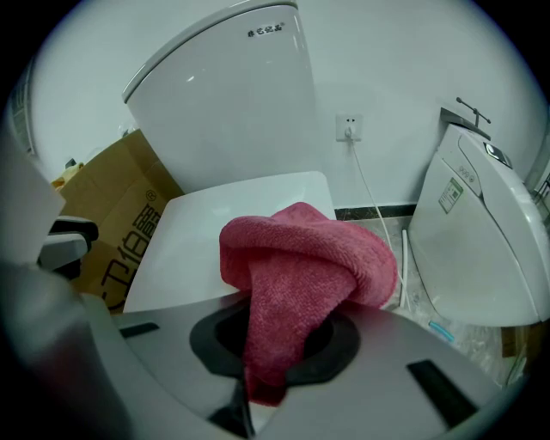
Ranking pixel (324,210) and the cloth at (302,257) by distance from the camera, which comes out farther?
Farther: pixel (324,210)
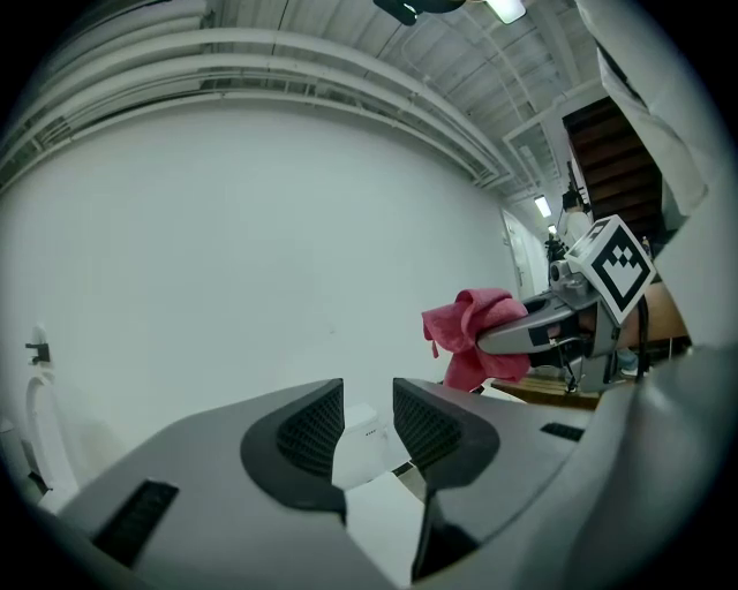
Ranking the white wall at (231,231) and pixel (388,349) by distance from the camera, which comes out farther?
Farther: pixel (388,349)
